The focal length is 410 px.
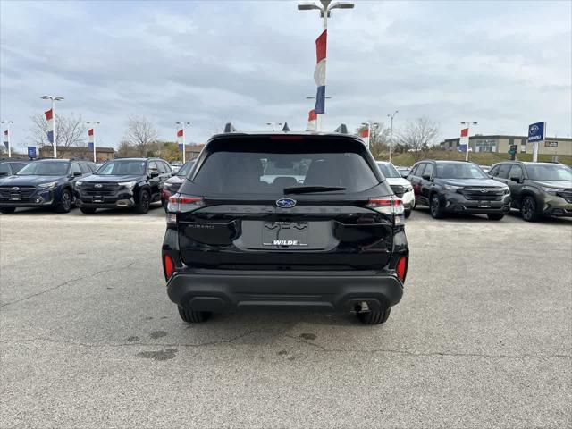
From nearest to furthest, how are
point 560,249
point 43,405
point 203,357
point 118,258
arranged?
1. point 43,405
2. point 203,357
3. point 118,258
4. point 560,249

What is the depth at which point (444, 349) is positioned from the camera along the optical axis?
3.58m

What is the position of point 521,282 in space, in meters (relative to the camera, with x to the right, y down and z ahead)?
(3.25, 0.94, 5.71)

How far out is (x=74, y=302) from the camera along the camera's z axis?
4.69m

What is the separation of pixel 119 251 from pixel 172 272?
4.74 m

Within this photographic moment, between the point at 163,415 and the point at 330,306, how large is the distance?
1.33 meters

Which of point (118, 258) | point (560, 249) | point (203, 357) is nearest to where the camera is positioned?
point (203, 357)

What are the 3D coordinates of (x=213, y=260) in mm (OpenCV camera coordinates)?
(-545, 345, 3098)

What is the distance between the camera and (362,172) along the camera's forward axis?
325 centimetres

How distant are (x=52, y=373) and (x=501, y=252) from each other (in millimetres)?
7465

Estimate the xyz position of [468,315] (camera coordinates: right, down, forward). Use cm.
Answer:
(196, 108, 443)

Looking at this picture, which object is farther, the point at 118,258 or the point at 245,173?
the point at 118,258

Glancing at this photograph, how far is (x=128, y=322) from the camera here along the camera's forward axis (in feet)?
13.6

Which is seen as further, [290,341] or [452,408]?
[290,341]

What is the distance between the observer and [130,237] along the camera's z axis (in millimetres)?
8953

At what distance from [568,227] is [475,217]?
258 cm

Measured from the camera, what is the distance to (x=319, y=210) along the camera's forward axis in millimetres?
3031

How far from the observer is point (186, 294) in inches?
123

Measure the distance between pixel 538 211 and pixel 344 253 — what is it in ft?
36.4

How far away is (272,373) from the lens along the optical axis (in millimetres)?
3172

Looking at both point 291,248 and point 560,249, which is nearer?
point 291,248

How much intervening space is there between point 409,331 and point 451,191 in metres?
8.84

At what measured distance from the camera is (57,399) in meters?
2.79
